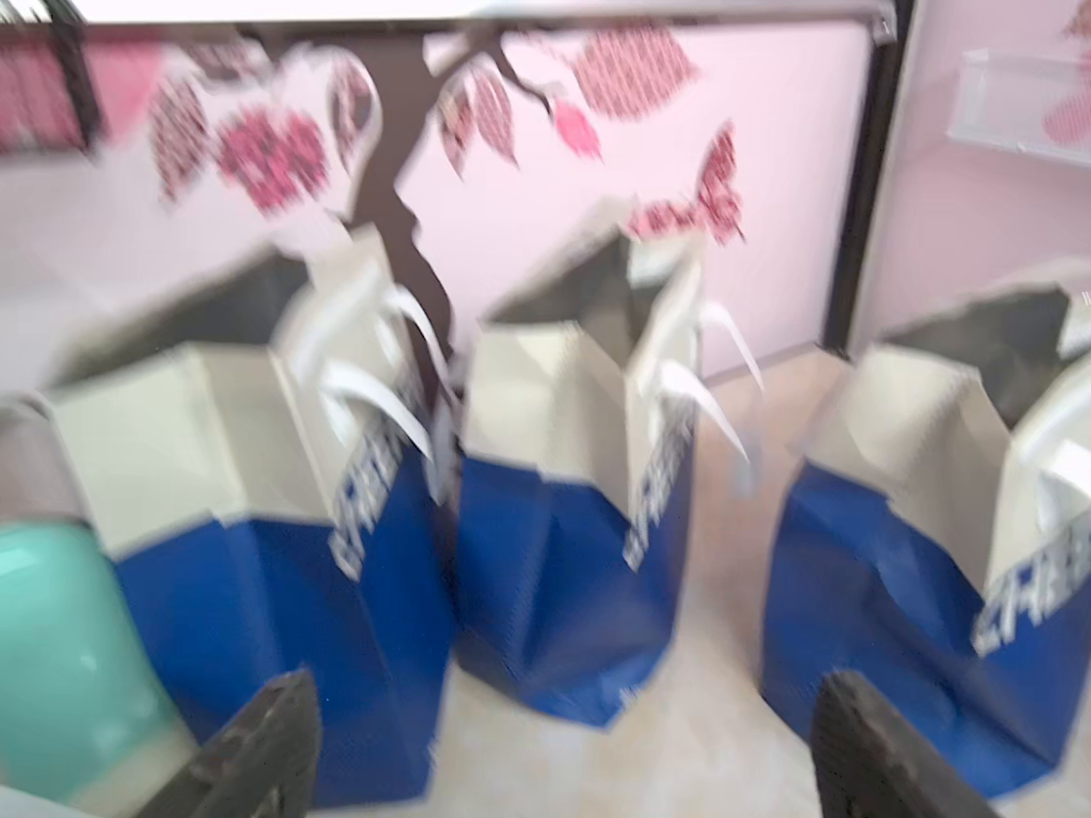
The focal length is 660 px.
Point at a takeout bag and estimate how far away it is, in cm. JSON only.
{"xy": [584, 396], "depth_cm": 34.1}
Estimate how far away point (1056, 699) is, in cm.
35.0
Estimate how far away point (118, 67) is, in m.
0.45
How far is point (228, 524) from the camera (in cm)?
30.1
